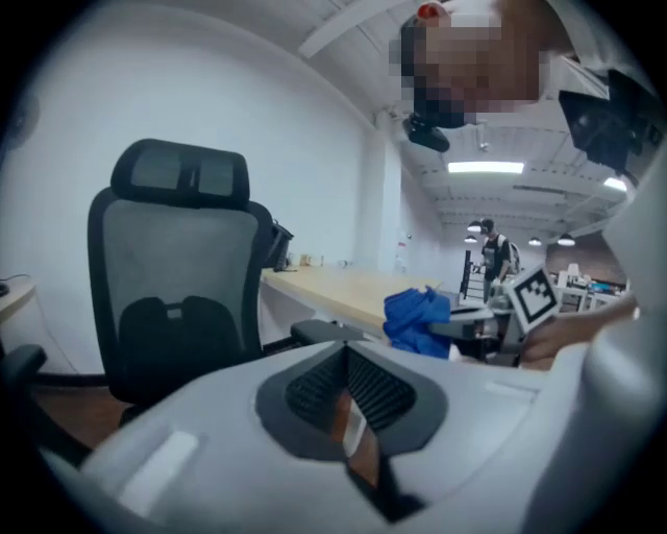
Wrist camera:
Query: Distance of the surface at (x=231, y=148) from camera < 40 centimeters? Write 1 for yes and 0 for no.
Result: 0
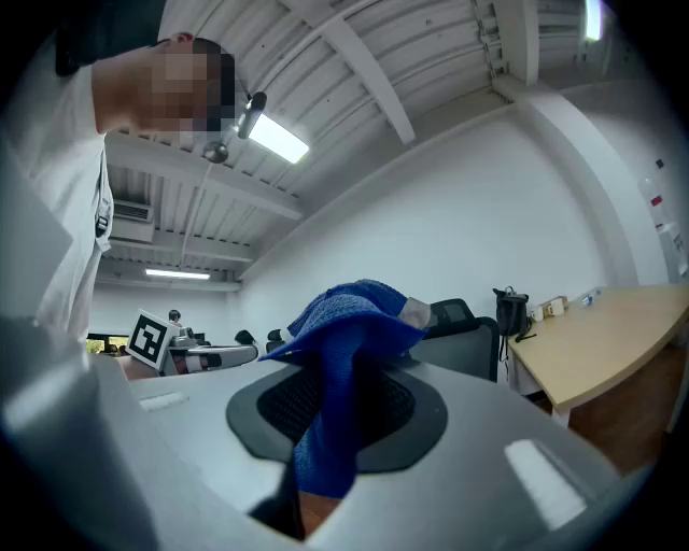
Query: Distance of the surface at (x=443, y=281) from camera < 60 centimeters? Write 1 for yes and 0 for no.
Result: 0
